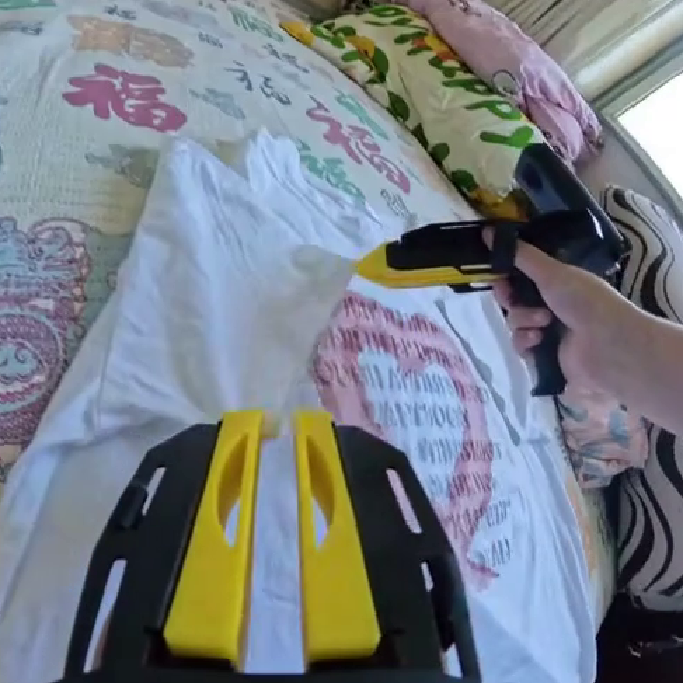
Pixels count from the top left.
Point to a patterned bed quilt, then give the depth in inches. -> (7, 124), 8.2 in
For this image, determine the depth of the surface at (363, 399). Use a full sentence. -> Along the camera's viewing axis, the surface at (363, 399) is 11.4 in out.
Tell me the distance between the camera and the surface at (108, 435). Use a full sentence. -> Looking through the camera, the surface at (108, 435) is about 6.3 in away.
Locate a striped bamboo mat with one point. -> The camera can't see the striped bamboo mat from here.
